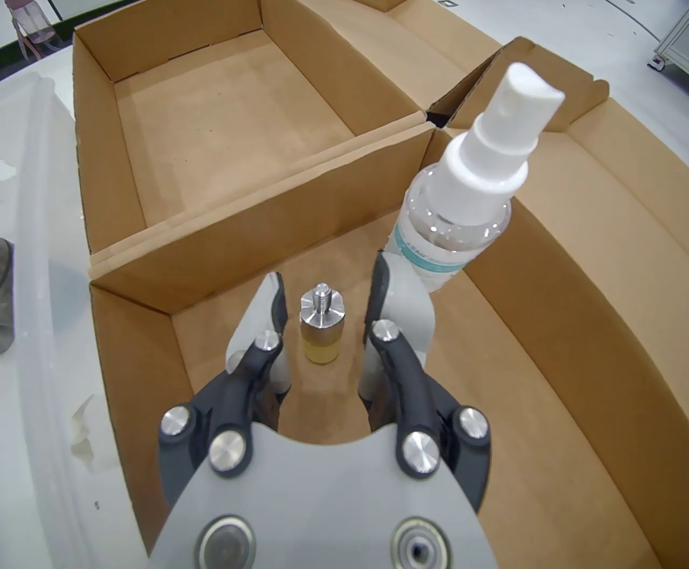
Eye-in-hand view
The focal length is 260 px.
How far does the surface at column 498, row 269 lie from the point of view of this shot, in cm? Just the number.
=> 15.9
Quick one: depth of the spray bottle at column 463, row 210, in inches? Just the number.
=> 3.3
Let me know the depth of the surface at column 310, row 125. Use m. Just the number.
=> 0.248
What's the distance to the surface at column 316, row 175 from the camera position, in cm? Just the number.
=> 14.2
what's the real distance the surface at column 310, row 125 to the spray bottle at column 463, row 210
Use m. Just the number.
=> 0.216
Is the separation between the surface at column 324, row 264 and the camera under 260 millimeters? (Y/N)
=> Y.
